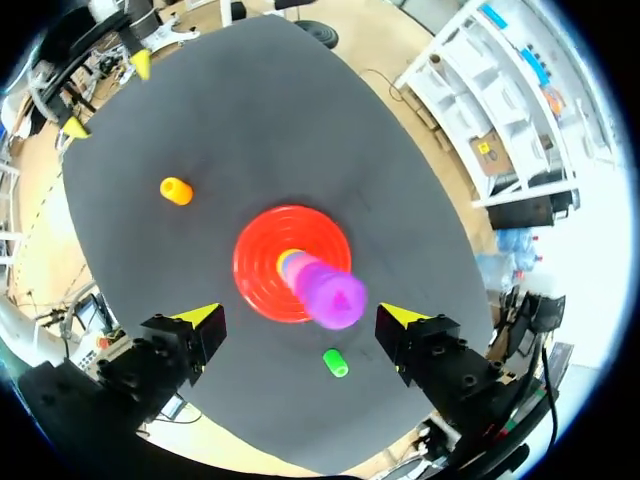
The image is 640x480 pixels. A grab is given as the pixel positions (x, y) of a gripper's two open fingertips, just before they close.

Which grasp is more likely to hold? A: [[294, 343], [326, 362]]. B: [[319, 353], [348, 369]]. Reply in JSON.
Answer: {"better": "B", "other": "finger_hits_object"}

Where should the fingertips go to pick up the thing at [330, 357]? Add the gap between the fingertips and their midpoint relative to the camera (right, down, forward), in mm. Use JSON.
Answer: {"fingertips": [[322, 368], [346, 354]], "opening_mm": 45, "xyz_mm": [44, 207, 294]}

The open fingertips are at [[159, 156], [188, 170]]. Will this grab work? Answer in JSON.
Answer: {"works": false, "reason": "misses"}

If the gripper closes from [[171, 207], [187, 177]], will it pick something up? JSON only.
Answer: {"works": true}

